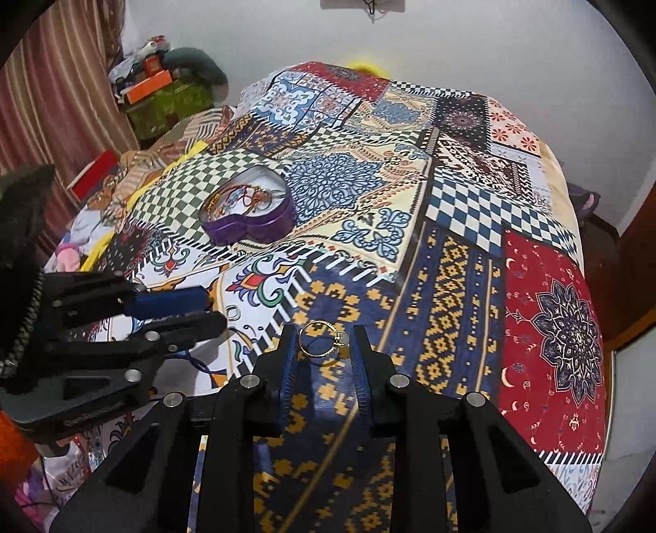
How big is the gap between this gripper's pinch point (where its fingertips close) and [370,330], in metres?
0.031

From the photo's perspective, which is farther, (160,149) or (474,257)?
(160,149)

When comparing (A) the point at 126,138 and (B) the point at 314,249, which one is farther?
(A) the point at 126,138

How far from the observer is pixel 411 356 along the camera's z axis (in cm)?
13.0

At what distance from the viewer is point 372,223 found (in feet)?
0.639

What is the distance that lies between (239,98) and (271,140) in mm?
1343

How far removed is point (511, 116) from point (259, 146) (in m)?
0.608

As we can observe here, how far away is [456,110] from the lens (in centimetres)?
47.7

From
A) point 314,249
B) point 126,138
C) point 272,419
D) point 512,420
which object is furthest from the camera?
point 126,138

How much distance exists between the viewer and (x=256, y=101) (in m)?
0.480

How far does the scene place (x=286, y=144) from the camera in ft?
1.325

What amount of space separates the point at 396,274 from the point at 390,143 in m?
0.231

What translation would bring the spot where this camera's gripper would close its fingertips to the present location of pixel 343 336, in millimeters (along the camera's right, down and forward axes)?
(13, 1, 13)

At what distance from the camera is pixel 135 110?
1.019 metres

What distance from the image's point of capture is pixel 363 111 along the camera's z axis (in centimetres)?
47.9

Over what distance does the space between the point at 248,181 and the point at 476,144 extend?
462 millimetres

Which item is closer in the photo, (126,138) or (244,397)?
(244,397)

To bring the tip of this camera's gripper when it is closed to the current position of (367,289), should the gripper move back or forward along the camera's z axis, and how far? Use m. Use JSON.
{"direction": "forward", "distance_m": 0.038}

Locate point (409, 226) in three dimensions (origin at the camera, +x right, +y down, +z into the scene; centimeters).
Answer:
(7.1, -3.6, 19.0)

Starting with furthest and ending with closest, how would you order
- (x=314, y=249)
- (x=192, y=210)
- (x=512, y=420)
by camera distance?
1. (x=192, y=210)
2. (x=314, y=249)
3. (x=512, y=420)

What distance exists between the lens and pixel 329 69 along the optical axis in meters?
0.527

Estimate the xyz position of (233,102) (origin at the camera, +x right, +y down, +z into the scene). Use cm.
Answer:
(-58.2, -113.9, 136.1)

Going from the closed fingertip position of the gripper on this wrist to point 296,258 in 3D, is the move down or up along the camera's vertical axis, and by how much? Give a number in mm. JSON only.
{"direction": "up", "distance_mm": 45}

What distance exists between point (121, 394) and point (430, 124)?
63.8cm

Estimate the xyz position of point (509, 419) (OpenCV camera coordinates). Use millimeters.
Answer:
(116, 91, 102)

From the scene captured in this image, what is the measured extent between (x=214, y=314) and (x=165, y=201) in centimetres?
26.4

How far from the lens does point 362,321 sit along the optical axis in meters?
0.147
